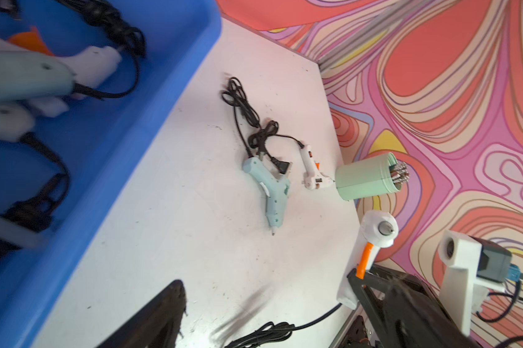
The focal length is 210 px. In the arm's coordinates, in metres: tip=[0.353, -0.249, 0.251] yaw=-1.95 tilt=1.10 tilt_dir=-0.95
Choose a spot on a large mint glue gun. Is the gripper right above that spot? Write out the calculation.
Large mint glue gun: at (276, 187)
Where the gripper would land: (142, 275)
Gap right in the image ~ 0.193 m
Gap up in the image ~ 0.142 m
Image right, in the arm's axes = (cos(yaw), sin(yaw)) = (cos(-1.95), sin(-1.95)) = (-0.370, -0.929)
Image up, in the arm's axes = (-sin(yaw), cos(yaw)) = (0.929, -0.370)
Move = gap right * image right + gap up * image up = 0.193 * (-0.370, -0.929) + 0.142 * (0.929, -0.370) = (0.061, -0.232) m
Target = tip + move = (0.353, -0.249) + (0.061, -0.232) = (0.414, -0.481) m
Length of the move = sqrt(0.061**2 + (-0.232)**2) = 0.240 m
Lined up (within 0.02 m)? 0.240 >= 0.02, so no
